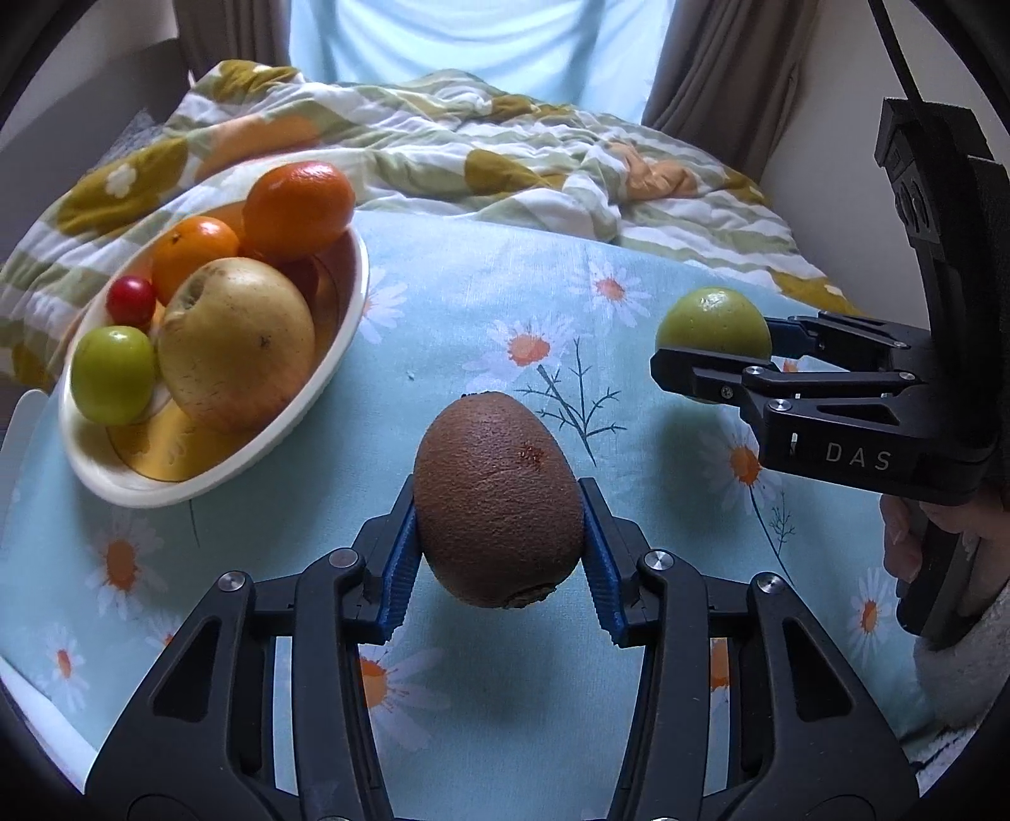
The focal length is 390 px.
Moving your eyes upward from the bottom of the picture, which do you hit first: the kiwi at column 496, row 489 or the yellow apple at column 237, row 340?
A) the kiwi B) the yellow apple
A)
As a diptych made by cutting this image in two, which panel omits the large orange at column 300, row 206, left or right?
A) left B) right
B)
If this image were displayed mirrored, would the yellow apple at column 237, row 340 show up on the right or left half?
A) left B) right
B)
Tap the kiwi at column 496, row 489 on its side farthest from the yellow apple at column 237, row 340. Does it scoot left or right as the camera sees it?
A) right B) left
B)
